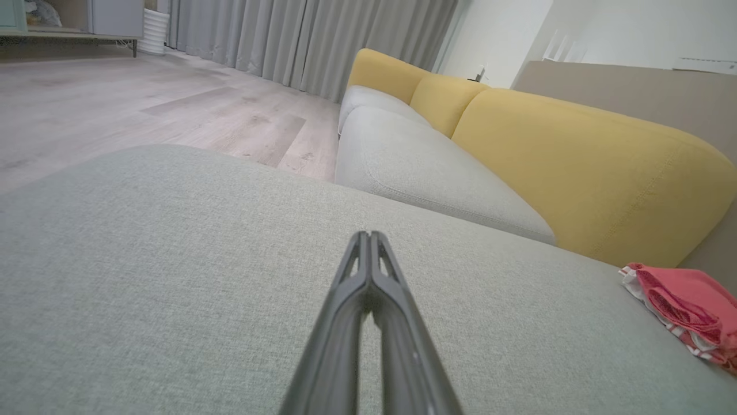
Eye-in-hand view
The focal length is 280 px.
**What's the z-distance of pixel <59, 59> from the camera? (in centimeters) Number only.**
159.2

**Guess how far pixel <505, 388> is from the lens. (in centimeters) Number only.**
20.1

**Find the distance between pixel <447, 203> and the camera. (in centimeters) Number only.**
64.3

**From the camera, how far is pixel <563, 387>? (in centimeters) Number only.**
21.8

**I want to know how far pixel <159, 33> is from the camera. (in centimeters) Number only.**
241.1

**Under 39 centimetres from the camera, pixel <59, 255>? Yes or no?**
Yes

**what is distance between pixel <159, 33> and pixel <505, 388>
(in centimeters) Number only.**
345.4

